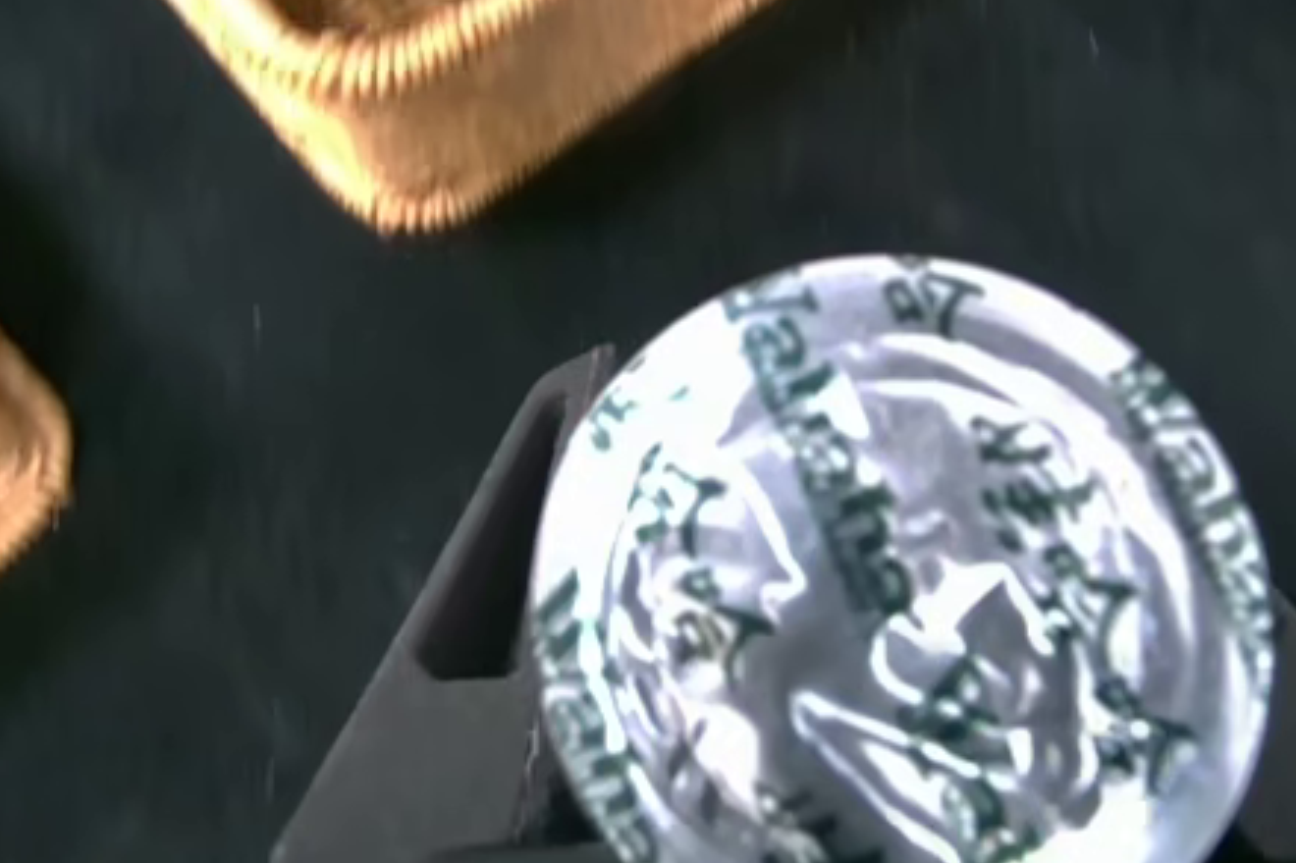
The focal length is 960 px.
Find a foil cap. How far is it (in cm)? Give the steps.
Location: (905, 620)
Edges: (534, 599), (1268, 599)
Size in pixels = 1268 − 534 = 734 px
Real size ≈ 4.8 cm
Depth = focal length × real size ÷ size in pixels = 960 × 4.8 ÷ 734 = 6.3 cm
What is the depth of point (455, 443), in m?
0.238
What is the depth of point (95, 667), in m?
0.213
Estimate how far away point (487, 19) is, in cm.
20.6
